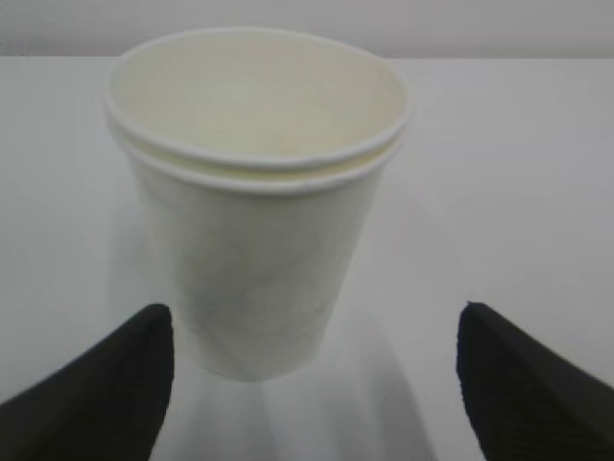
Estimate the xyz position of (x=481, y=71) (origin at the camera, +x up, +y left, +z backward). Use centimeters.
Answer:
(11.6, -14.1, -38.4)

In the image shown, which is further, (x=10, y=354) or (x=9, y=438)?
(x=10, y=354)

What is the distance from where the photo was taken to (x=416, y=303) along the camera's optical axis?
0.183 meters

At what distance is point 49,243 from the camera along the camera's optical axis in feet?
0.611

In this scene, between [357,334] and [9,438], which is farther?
[357,334]

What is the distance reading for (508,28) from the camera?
40.4 cm

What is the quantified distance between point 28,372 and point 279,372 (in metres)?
0.076

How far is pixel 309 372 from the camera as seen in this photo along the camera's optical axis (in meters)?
0.155

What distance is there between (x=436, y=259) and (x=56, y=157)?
186 millimetres

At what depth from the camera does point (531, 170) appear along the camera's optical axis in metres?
0.272

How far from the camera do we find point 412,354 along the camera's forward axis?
0.539ft

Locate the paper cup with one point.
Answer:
[253, 206]

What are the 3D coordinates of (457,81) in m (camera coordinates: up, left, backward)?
(0.103, -0.115, -0.365)

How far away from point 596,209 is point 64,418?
0.260 metres

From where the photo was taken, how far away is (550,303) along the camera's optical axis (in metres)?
0.192

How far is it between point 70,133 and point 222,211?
18.7cm

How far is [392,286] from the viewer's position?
0.619 feet
